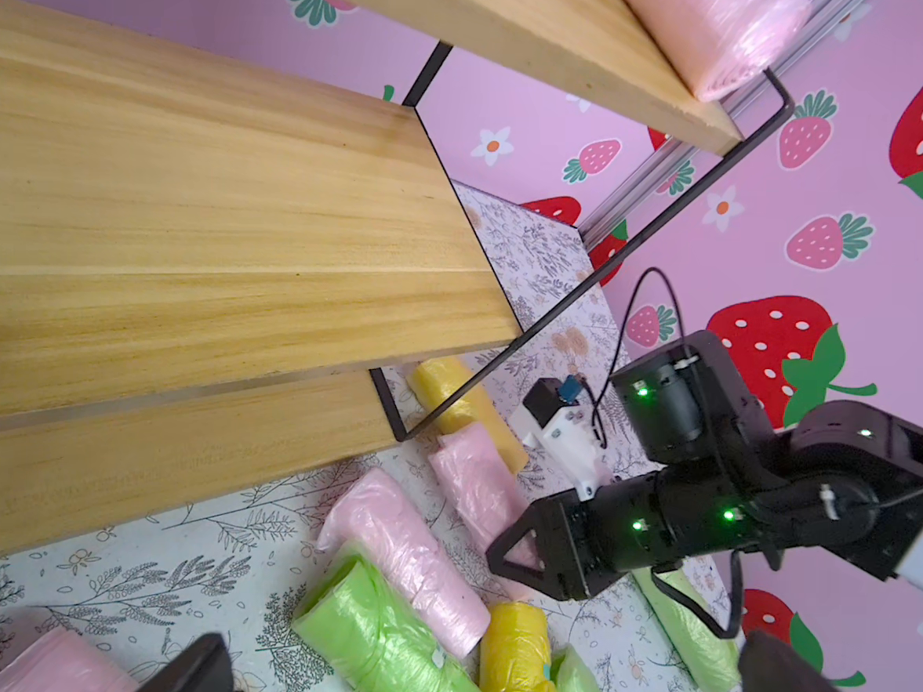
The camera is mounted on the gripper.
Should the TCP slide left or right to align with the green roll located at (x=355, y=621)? left
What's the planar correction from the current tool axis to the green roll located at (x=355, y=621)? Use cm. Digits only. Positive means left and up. (+8.8, -19.9)
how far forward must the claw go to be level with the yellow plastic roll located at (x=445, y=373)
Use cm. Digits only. 35.8
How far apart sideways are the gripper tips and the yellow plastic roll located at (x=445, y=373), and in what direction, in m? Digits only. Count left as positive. +0.047
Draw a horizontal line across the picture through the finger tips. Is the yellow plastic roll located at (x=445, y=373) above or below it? Above
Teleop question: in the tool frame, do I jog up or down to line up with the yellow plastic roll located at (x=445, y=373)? down
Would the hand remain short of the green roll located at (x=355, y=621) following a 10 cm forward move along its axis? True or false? True
